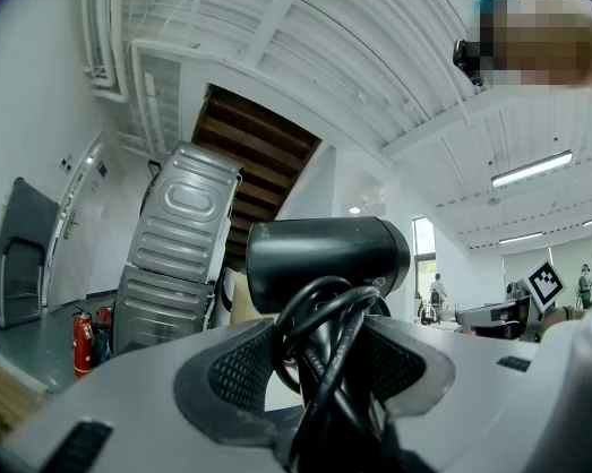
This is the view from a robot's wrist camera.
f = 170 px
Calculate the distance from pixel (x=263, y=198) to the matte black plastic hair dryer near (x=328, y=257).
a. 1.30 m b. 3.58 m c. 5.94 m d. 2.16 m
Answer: d
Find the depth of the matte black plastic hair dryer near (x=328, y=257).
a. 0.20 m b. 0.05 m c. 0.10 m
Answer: c
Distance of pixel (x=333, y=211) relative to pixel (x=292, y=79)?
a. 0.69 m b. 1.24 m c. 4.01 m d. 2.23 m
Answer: b
